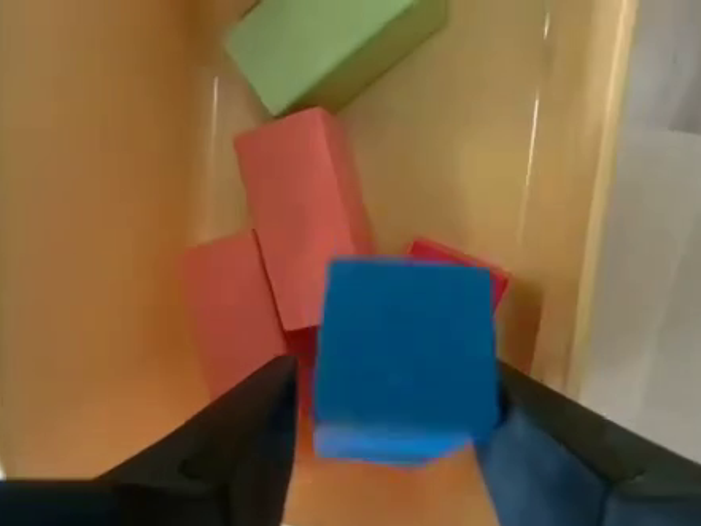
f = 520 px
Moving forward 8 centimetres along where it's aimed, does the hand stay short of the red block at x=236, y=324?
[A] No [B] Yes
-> A
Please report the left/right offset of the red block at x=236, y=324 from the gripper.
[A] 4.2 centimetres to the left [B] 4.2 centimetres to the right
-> A
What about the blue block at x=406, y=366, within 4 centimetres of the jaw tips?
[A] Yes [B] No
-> A
